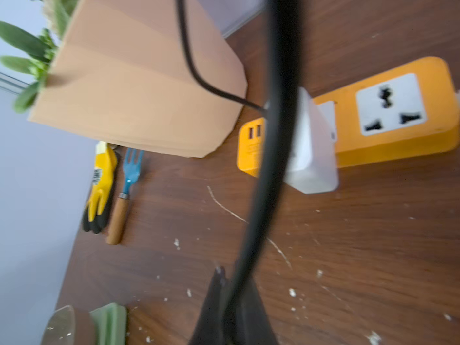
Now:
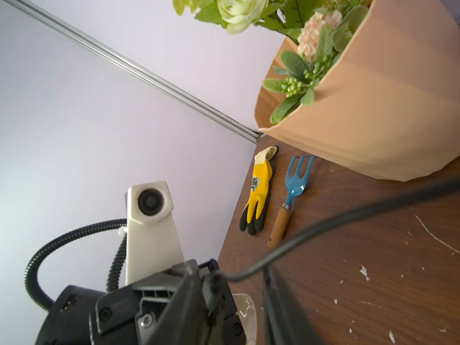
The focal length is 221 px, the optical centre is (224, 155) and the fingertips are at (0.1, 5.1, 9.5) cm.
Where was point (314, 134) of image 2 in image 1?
[79, 121]
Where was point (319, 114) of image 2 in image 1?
[71, 100]
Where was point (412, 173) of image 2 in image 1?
[201, 150]
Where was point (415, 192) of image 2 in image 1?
[211, 164]
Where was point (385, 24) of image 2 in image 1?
[107, 6]
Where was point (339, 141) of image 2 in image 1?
[108, 126]
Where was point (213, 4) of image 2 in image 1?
out of view
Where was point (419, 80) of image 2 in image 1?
[156, 63]
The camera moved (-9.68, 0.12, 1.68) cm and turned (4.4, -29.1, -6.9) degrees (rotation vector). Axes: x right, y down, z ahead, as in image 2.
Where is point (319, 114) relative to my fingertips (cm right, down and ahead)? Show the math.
Match in image 1: (71, 100)
Lens distortion: small
With the camera's turn undone = (71, 100) rotated by (-4.4, 29.1, 6.9) degrees = (208, 117)
Disparity in x = 208 - 319 = -111 px
Pixels from centre = 208 - 224 = -16 px
Depth = (focal length * move right - pixels from centre * move ahead) / disparity = (221 * (-9.68) - (-16) * 1.68) / (-111) = (-2139.28 - (-26.88)) / (-111) = -2112.4 / (-111) = 19.0 cm
Right of the camera: about 8.2 cm
Down from the camera: about -3.3 cm
Offset = (right, down, depth) - fingertips = (8.2, -3.3, 19.0) - (0.1, 5.1, 9.5) = (8.1, -8.4, 9.5) cm
Would the fingertips close on that exact spot? no
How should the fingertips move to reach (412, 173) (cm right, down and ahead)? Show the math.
Match in image 1: (201, 150)
Lens distortion: small
With the camera's turn undone = (201, 150) rotated by (-4.4, 29.1, 6.9) degrees = (318, 172)
Disparity in x = 318 - 412 = -94 px
Pixels from centre = 318 - 224 = 94 px
Depth = (focal length * move right - pixels from centre * move ahead) / disparity = (221 * (-9.68) - 94 * 1.68) / (-94) = (-2139.28 - 157.92) / (-94) = -2297.2 / (-94) = 24.4 cm
Right of the camera = (x - centre x) * depth / focal length = (412 - 224) * 24.4 / 221 = 20.8 cm
Down from the camera = (y - centre y) * depth / focal length = (173 - 155) * 24.4 / 221 = 2.0 cm
Offset = (right, down, depth) - fingertips = (20.8, 2.0, 24.4) - (0.1, 5.1, 9.5) = (20.7, -3.1, 14.9) cm
Would the fingertips close on that exact spot? no
